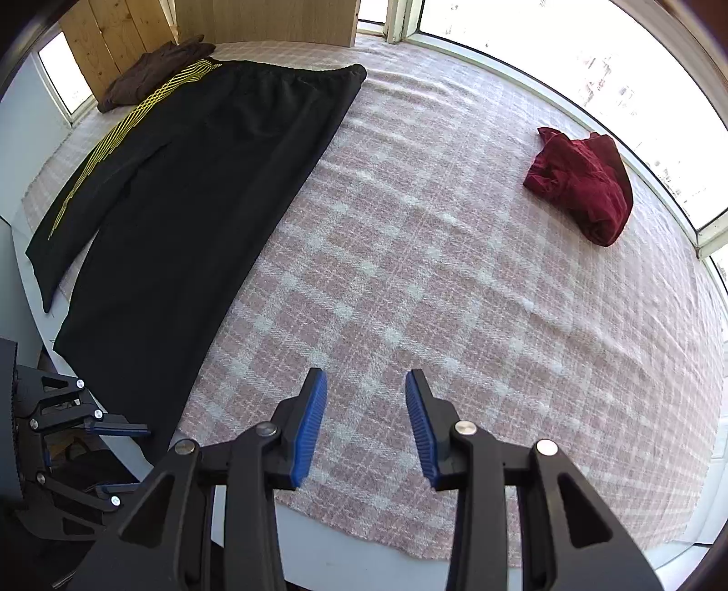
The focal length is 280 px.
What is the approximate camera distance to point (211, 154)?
0.688ft

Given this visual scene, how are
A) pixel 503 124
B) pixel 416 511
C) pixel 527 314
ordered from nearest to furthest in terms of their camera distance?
pixel 416 511
pixel 527 314
pixel 503 124

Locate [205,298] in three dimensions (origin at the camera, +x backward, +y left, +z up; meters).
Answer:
(-0.169, 0.109, 0.002)

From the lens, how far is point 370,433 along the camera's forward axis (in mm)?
153

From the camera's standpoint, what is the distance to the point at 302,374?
0.528 ft

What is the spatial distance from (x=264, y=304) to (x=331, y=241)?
62 millimetres

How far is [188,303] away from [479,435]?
18.8 cm

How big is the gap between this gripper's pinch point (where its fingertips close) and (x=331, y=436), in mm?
53

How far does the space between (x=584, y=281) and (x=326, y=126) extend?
274mm

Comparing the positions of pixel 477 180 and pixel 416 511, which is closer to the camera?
pixel 416 511

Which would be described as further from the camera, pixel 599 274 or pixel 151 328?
pixel 599 274

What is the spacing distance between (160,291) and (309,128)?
19.0 cm

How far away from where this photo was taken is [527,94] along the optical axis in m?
0.285

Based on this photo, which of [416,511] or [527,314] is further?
[527,314]

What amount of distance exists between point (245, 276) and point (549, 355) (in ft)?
0.733

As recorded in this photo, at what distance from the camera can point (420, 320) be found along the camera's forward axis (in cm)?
17.4

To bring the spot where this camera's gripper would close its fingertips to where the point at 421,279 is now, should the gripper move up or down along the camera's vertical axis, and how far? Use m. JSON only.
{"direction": "up", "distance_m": 0.051}

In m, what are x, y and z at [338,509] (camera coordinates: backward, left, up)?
(-0.137, 0.016, -0.128)

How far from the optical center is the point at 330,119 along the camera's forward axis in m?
0.222

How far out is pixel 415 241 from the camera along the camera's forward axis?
190 mm

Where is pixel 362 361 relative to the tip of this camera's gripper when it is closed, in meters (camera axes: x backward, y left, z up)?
(-0.036, 0.003, 0.001)

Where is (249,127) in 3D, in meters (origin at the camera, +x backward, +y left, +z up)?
(-0.220, 0.114, 0.171)

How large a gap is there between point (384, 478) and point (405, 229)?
166mm

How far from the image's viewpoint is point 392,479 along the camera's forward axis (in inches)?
5.67

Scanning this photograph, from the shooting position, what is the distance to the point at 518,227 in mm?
201

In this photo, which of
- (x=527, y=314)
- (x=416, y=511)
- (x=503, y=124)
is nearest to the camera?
(x=416, y=511)

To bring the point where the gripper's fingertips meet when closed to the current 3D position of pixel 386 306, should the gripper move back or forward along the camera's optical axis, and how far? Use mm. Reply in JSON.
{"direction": "forward", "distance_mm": 46}
